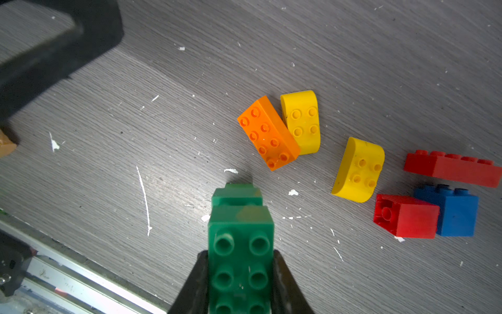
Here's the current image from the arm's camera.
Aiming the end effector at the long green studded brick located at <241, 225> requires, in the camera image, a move up.
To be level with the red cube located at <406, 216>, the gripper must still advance 6.8 centimeters.
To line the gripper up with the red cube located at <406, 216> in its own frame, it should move 16.0 centimeters to the right and 3.6 centimeters down.
